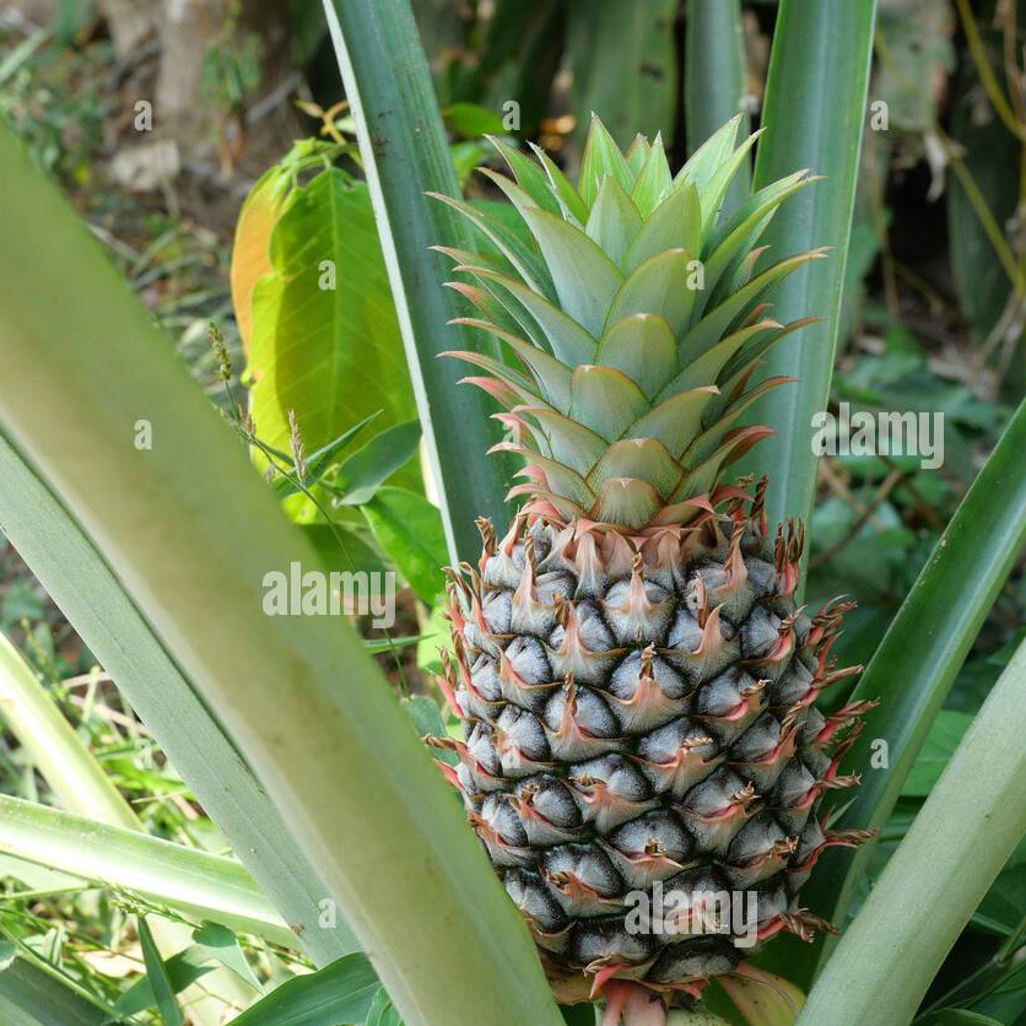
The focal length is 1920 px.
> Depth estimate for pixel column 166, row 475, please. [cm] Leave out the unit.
41.1
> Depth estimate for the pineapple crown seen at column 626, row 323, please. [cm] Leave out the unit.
59.2
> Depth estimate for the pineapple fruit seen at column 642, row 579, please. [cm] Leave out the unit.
60.0
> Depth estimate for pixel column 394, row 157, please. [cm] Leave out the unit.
66.7
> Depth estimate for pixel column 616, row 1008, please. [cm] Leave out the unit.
62.4
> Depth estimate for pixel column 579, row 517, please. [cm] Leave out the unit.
61.7
